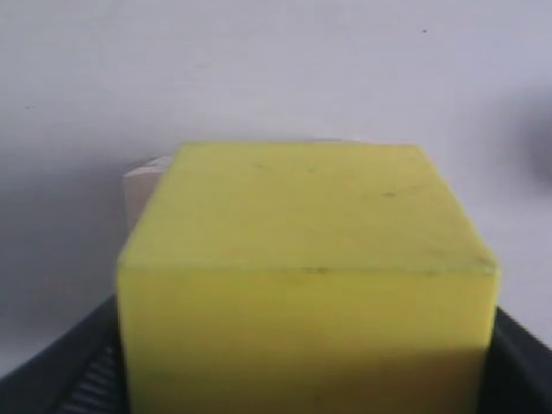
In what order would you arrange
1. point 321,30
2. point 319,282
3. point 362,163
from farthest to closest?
point 321,30 > point 362,163 > point 319,282

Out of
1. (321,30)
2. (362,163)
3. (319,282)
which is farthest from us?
(321,30)

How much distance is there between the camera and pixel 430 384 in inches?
3.51

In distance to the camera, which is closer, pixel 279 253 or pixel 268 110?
pixel 279 253

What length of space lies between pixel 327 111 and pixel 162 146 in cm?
7.1

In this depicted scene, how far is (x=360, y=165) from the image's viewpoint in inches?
4.61

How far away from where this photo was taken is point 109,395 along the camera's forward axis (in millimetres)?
93

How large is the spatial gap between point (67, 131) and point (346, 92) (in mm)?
116

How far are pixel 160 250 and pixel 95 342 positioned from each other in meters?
0.02

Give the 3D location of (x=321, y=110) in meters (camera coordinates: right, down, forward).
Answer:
(0.019, -0.041, 0.243)

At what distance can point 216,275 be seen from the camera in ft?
0.27

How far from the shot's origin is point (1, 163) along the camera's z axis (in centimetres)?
23.9

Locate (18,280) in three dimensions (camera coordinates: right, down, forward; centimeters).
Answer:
(-10.6, 3.0, 24.6)

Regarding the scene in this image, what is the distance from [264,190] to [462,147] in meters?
0.17

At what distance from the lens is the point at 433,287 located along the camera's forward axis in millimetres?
82

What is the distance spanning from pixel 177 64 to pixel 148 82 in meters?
0.01

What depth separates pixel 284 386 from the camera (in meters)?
0.09

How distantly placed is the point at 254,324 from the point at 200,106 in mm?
169

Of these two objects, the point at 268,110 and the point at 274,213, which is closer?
the point at 274,213

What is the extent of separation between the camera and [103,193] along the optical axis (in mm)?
243

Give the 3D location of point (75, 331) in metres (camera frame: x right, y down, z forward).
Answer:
(-0.032, 0.020, 0.096)

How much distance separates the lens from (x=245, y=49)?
0.24 m
